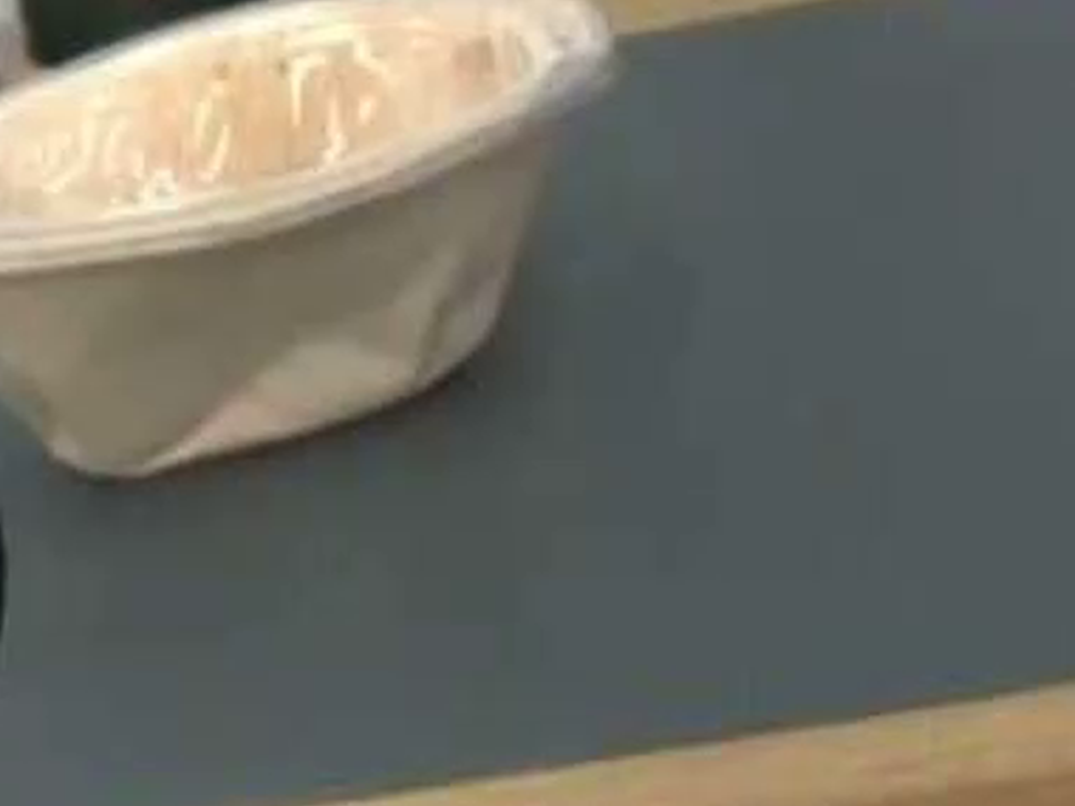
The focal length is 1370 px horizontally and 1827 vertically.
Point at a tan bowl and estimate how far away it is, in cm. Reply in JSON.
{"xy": [227, 205], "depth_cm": 30.3}
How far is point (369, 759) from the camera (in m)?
0.264
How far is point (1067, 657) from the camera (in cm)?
24.9
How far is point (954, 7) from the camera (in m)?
0.555
